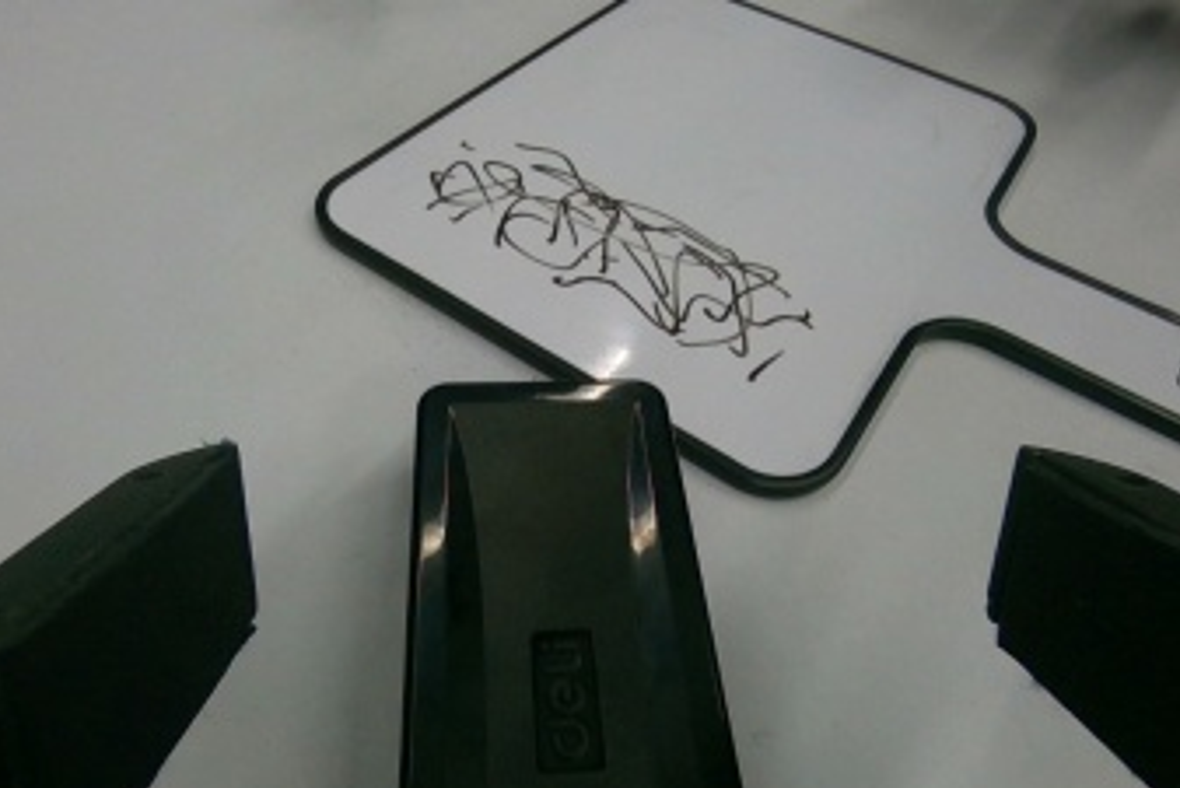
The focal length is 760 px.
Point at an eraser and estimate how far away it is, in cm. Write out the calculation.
Location: (565, 614)
Edges: (411, 611), (705, 611)
Size in the image = 705 - 411 = 294 px
True size ~ 4.8 cm
Depth = focal length * true size / size in the image = 760 * 4.8 / 294 = 12.4 cm
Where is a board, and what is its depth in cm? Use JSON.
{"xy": [793, 159], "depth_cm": 24.5}
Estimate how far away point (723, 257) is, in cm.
21.5
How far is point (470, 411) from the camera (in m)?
0.148
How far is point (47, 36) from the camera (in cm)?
27.4
